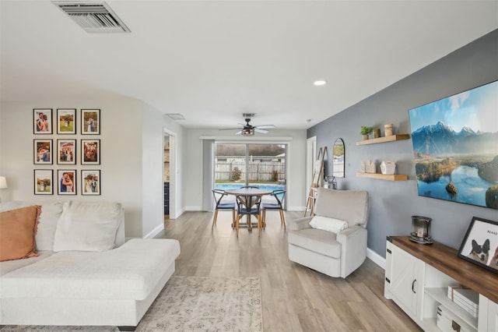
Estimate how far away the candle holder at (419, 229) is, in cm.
225.6
